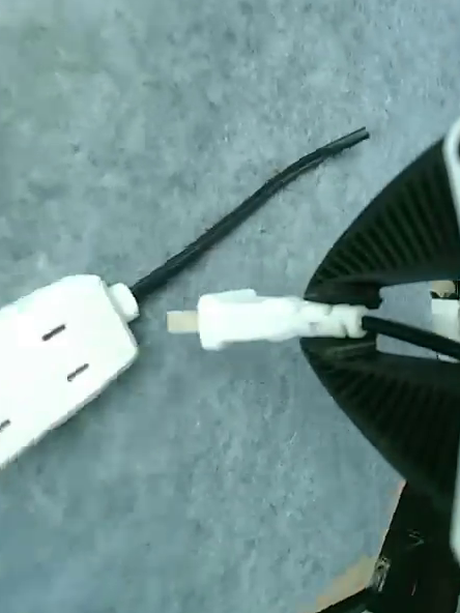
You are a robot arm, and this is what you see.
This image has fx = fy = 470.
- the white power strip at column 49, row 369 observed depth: 12 cm.
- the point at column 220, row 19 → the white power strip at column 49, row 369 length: 13 cm.
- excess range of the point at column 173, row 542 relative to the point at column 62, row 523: 2 cm.
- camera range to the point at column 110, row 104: 14 cm.
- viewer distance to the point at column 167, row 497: 16 cm.
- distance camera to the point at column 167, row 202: 15 cm.
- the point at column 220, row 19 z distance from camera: 16 cm.
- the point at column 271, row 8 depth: 18 cm.
